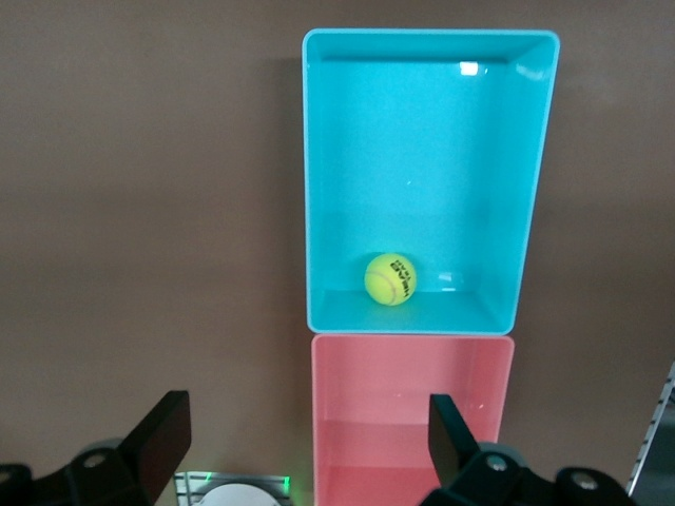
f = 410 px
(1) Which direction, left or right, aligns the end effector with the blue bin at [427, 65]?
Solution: I'd say right.
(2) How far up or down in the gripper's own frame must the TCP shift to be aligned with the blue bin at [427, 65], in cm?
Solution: Move the gripper 24.4 cm up.
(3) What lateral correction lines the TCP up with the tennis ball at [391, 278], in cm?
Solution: 7.8 cm to the right, approximately.
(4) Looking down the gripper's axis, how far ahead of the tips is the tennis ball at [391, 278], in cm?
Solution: 34.1 cm forward.
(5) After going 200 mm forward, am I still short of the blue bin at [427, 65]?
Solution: Yes
